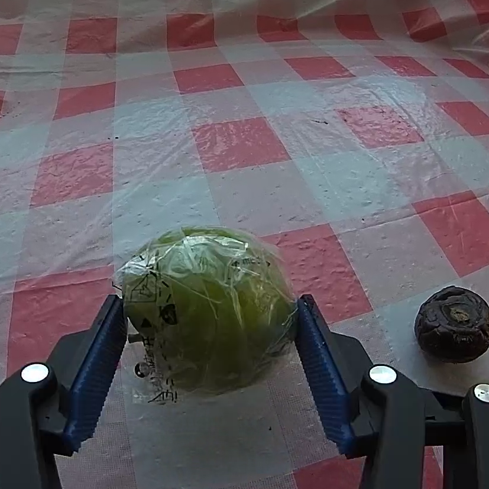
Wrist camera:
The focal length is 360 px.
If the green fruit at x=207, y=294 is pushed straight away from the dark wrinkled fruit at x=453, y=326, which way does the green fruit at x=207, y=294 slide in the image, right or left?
left
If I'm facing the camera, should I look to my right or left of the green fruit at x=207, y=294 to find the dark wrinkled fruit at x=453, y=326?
left
